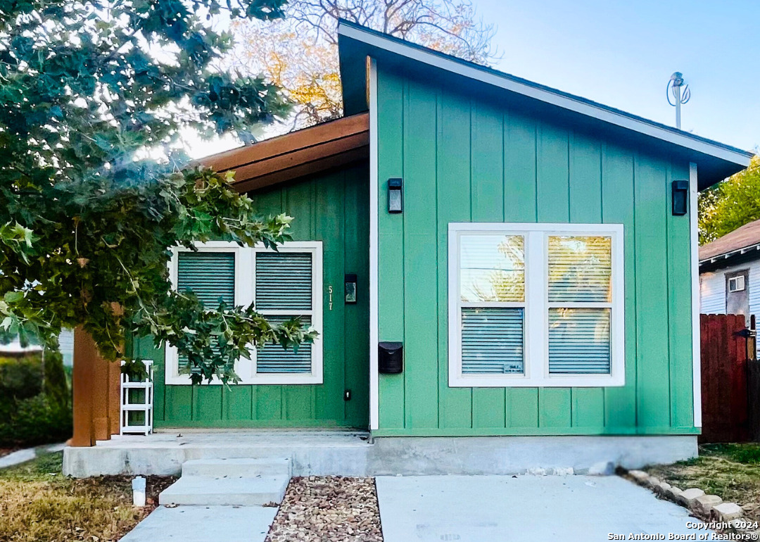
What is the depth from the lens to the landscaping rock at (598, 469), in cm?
489.5
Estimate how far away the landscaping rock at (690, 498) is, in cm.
407.0
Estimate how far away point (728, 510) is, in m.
3.68
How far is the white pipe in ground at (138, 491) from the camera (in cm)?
422.3
